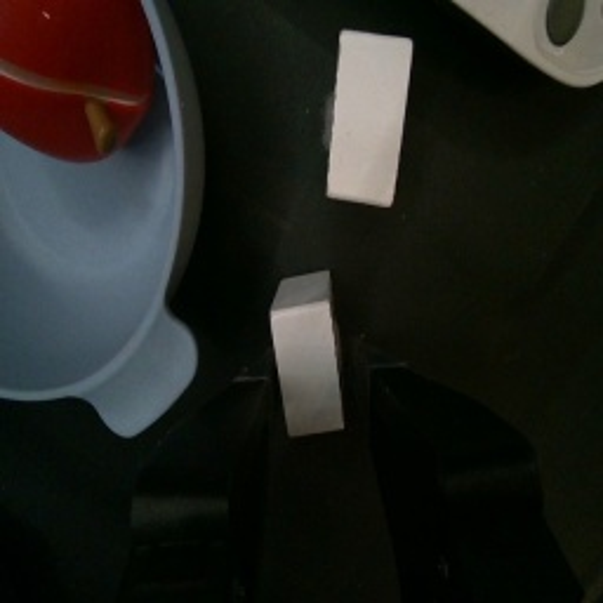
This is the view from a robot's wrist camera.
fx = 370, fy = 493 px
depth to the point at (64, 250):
0.155 m
